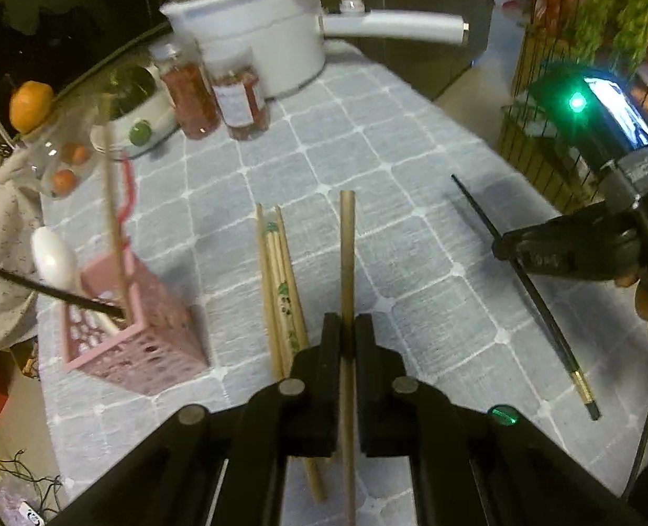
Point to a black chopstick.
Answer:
(5, 275)

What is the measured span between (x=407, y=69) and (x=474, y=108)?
35.1 centimetres

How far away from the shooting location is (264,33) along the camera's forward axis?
318mm

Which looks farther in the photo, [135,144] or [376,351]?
[135,144]

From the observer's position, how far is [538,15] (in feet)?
1.013

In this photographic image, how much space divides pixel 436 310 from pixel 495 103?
0.956 metres

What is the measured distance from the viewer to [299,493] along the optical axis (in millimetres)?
188

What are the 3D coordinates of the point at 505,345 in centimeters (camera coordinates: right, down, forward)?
(14.1, 6.7, 21.8)

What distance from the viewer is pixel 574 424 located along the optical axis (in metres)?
0.171

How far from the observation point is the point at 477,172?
308mm

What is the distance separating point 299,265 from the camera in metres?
0.284

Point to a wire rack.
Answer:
[623, 45]

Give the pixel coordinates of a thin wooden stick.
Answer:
(112, 207)

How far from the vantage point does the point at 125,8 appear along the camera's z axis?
347mm

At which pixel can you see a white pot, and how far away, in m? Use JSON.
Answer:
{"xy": [267, 45], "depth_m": 0.333}

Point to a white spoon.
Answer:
(55,254)

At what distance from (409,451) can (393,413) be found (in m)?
0.011

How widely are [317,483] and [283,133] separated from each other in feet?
1.220

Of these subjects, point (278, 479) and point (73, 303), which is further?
point (73, 303)

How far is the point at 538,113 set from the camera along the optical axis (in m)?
0.429

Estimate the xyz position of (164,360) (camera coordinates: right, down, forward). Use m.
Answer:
(-0.115, 0.070, 0.203)

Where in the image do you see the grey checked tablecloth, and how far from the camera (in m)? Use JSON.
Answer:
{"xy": [414, 149], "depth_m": 0.336}

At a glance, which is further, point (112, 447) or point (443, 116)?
point (443, 116)
